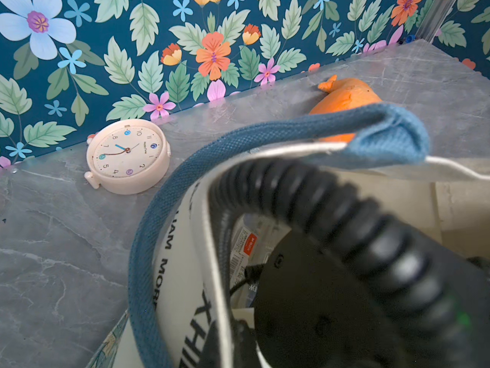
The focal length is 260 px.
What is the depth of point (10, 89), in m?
0.385
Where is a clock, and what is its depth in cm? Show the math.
Pixel: (128, 153)
Edges: (86, 152), (169, 160)
Apparent size = sqrt((169 - 86)^2 + (160 - 152)^2) = 83 px
True size ≈ 13.0 cm
Distance = focal length * true size / apparent size = 260 * 13.0 / 83 = 40.7 cm
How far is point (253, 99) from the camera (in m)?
0.535
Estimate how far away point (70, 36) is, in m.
0.374
